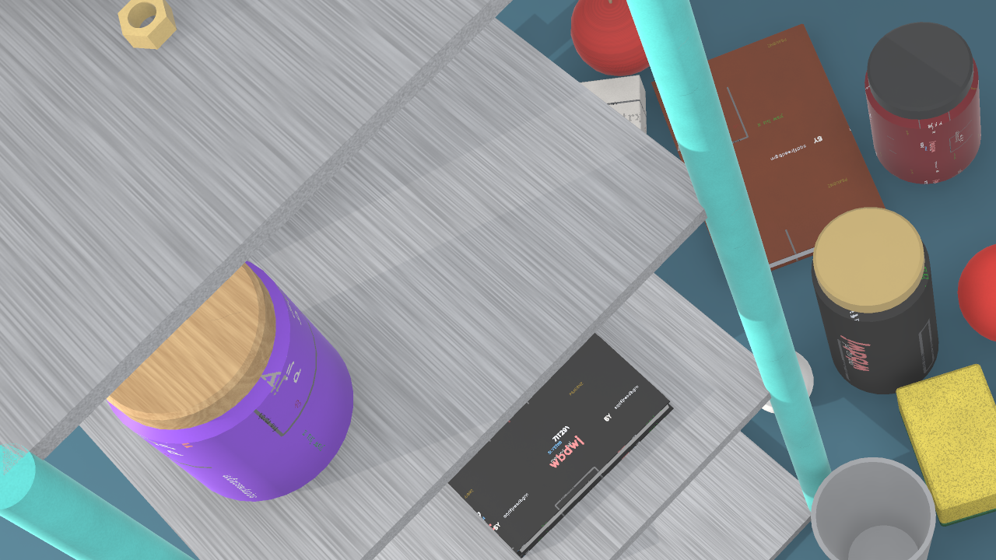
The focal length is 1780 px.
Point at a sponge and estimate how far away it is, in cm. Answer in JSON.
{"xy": [954, 441], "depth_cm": 113.0}
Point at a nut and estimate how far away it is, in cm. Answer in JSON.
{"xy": [152, 31], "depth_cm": 58.7}
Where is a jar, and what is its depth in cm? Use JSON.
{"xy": [924, 103], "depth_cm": 115.9}
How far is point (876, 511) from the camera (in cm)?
113.7
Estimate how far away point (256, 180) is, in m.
0.562
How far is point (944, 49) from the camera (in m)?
1.171
